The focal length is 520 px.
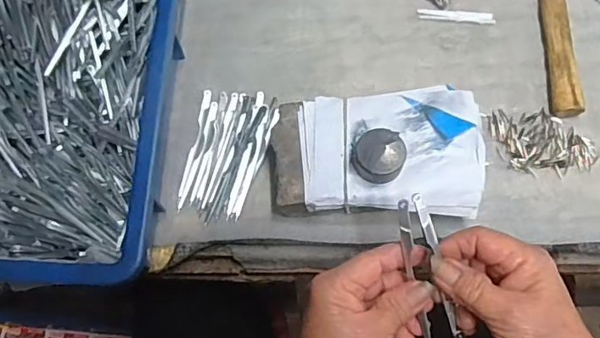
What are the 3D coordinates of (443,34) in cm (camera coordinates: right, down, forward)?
(13.5, -12.6, 49.0)

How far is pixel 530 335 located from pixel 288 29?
33.8cm

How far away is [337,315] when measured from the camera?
1.001 feet

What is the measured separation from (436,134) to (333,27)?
0.517ft

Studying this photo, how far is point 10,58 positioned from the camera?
0.418 meters

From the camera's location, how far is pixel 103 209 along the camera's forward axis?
1.357 ft

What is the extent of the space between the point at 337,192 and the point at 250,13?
0.208m

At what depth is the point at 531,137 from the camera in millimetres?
454

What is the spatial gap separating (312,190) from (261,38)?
17.2 centimetres

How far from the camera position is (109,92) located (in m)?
0.428

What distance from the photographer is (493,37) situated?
488 mm

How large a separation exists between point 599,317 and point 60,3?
94.4 centimetres

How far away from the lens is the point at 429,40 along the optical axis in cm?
49.0

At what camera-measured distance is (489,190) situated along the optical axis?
17.20 inches

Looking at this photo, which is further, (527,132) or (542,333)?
(527,132)

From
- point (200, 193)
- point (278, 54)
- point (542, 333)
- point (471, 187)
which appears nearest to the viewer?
point (542, 333)

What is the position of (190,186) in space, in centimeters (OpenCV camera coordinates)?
(-9.4, 1.5, 44.4)

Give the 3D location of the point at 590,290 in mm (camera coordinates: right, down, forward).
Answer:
(514, 216, 903)

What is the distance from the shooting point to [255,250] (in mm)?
430

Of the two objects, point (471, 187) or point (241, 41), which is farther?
point (241, 41)

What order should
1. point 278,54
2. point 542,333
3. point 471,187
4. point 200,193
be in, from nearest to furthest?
point 542,333, point 471,187, point 200,193, point 278,54

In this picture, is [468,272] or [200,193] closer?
[468,272]

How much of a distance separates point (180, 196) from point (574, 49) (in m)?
0.384
